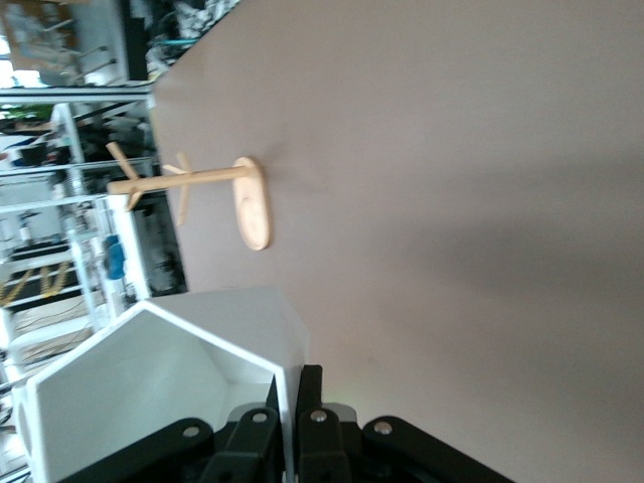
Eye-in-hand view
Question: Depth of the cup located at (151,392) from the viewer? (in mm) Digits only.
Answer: 169

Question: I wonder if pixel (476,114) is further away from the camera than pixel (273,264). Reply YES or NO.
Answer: NO

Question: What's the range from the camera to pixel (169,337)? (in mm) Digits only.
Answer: 174

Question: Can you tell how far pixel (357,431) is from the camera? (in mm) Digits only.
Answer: 116

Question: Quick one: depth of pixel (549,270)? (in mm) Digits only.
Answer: 400

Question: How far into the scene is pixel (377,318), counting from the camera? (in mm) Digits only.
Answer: 651

